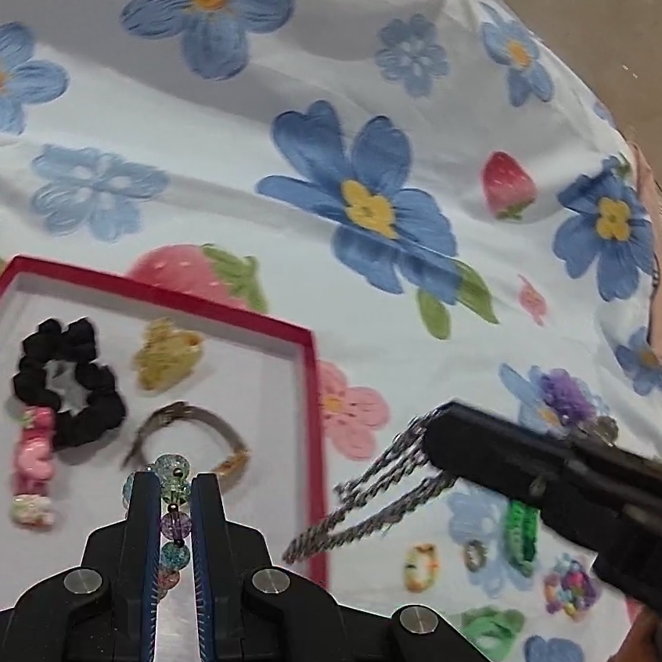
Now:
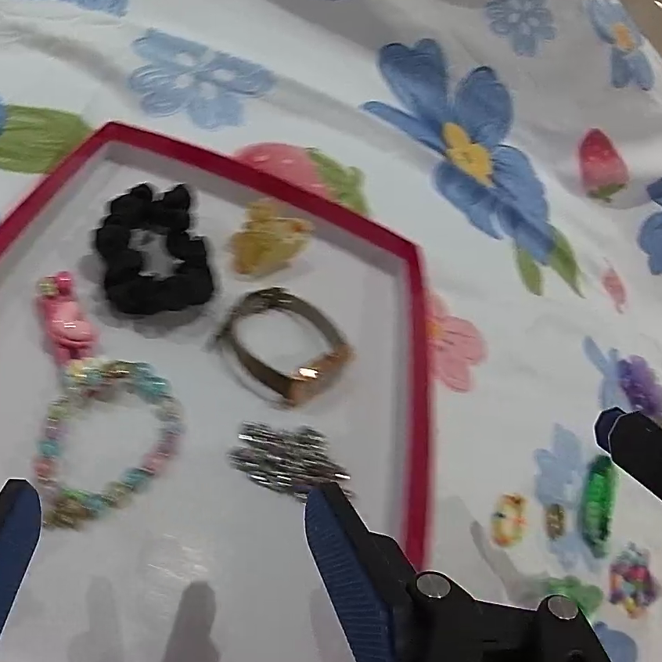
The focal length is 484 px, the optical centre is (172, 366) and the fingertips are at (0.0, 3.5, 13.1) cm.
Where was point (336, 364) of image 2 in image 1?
[237, 465]
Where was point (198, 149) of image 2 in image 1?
[98, 272]
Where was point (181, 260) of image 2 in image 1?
[91, 390]
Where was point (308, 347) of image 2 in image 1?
[211, 451]
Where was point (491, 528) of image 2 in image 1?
[403, 579]
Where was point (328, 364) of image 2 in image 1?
[225, 471]
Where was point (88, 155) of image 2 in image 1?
[1, 292]
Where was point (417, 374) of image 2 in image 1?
[313, 460]
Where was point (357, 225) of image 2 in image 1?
[250, 322]
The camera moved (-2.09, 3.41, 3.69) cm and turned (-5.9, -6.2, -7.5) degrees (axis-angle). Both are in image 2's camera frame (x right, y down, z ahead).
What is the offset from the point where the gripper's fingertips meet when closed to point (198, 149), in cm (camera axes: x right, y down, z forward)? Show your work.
Match in image 1: (98, 272)
Lens distortion: too large to triangulate
Depth by eye ≈ 27.3 cm
Right of the camera ≈ 1.6 cm
Down from the camera ≈ -13.2 cm
From the fingertips = (right, down, depth) − fingertips = (1.6, -13.2, 27.3) − (0.0, 3.5, 13.1) = (1.6, -16.7, 14.2) cm
Between the fingers? no
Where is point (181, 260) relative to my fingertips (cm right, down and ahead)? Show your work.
Match in image 1: (91, 390)
Lens distortion: small
Without the rotation = (91, 390) rotated by (5.9, 6.2, 7.5) degrees = (145, 333)
Disparity in y = 333 − 260 = 73 px
Pixels from centre = 333 − 366 = -33 px
Depth = (focal length × move down − pixels from centre × move ahead) ÷ disparity = (484 × 3.41 − (-33) × 3.69) ÷ 73 = (1650.44 − (-121.77)) ÷ 73 = 1772.21 ÷ 73 = 24.3 cm
Right of the camera = (x − centre x) × depth ÷ focal length = (181 − 172) × 24.3 ÷ 484 = 0.5 cm
Down from the camera = (y − centre y) × depth ÷ focal length = (260 − 366) × 24.3 ÷ 484 = -5.3 cm
From the fingertips = (right, down, depth) − fingertips = (0.5, -5.3, 24.3) − (0.0, 3.5, 13.1) = (0.5, -8.8, 11.2) cm
Between the fingers? no
